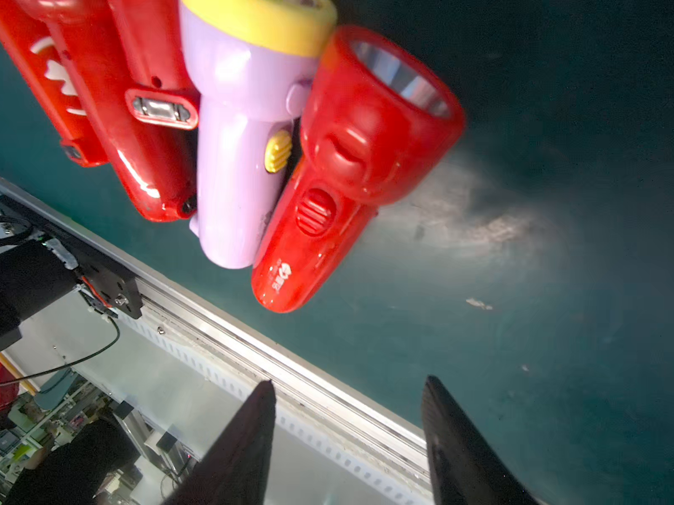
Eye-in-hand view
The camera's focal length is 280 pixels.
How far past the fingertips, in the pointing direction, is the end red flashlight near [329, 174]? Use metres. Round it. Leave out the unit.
0.02
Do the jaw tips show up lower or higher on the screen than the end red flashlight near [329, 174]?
Lower
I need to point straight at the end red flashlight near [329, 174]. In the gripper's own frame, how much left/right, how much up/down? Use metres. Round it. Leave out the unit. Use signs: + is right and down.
(-0.01, -0.07)
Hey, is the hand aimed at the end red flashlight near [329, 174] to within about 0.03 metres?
Nope
